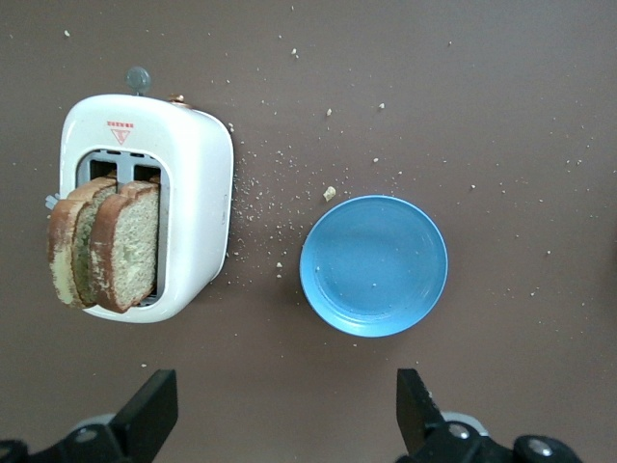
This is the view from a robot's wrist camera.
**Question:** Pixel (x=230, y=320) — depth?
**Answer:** 54.3 centimetres from the camera.

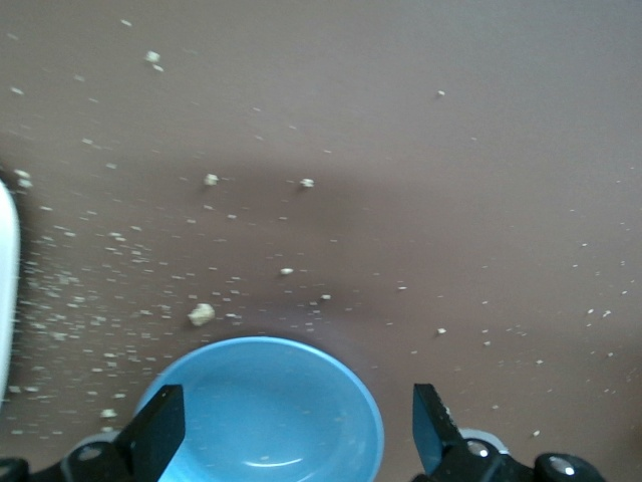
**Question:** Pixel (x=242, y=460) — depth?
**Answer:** 33.8 centimetres from the camera.

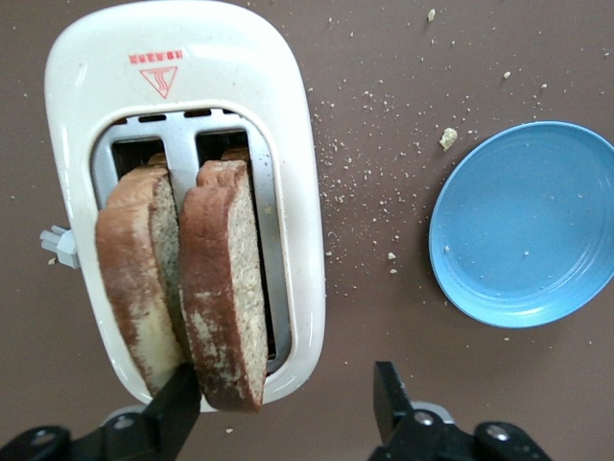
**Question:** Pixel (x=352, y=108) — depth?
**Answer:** 33.2 centimetres from the camera.

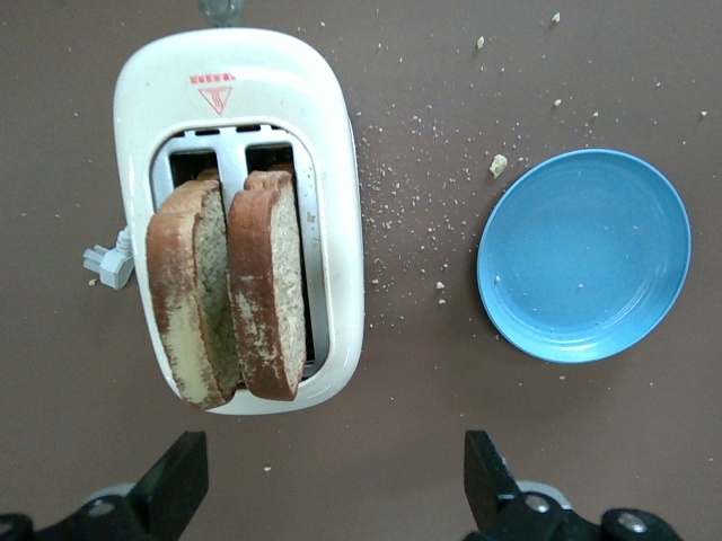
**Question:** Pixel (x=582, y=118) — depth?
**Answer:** 39.0 centimetres from the camera.

